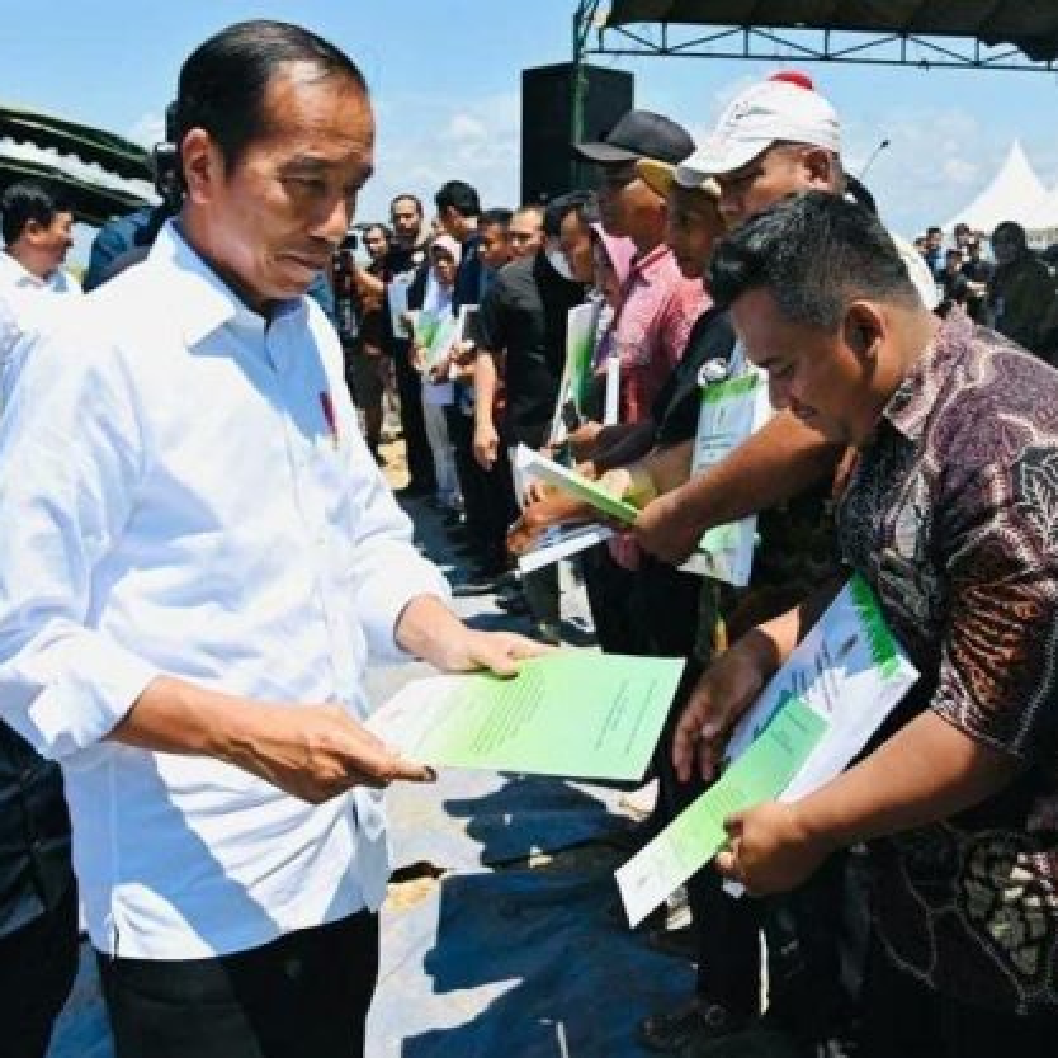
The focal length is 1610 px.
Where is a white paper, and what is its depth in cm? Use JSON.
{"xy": [835, 686], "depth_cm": 148.8}
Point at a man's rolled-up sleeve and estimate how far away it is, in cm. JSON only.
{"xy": [54, 549], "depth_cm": 137.0}
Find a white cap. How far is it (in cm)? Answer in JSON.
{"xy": [762, 128], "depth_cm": 215.7}
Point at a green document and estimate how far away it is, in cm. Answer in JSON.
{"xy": [539, 716], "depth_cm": 150.4}
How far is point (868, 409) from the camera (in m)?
1.534
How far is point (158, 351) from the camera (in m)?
1.415
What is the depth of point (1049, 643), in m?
1.384
